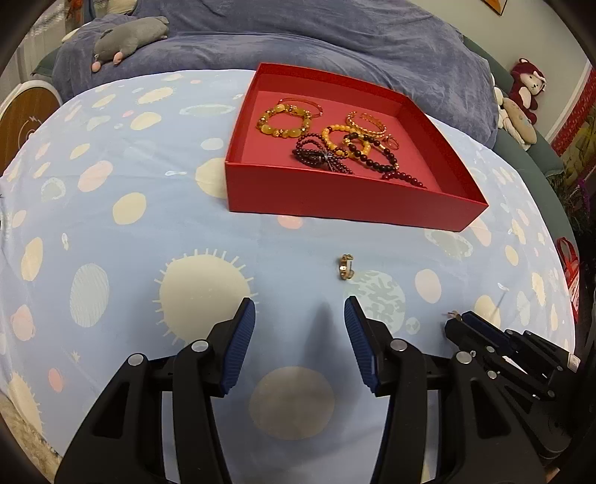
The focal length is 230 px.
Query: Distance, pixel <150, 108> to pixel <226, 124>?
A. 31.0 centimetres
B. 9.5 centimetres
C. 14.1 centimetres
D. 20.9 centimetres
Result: C
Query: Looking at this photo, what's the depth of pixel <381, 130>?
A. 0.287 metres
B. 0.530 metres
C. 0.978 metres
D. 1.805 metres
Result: A
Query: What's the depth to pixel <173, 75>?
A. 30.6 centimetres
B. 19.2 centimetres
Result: A
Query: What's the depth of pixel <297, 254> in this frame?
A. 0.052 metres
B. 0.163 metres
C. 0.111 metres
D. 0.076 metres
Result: B
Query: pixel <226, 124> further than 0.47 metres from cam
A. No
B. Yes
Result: A
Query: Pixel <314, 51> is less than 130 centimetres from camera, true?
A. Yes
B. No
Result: A
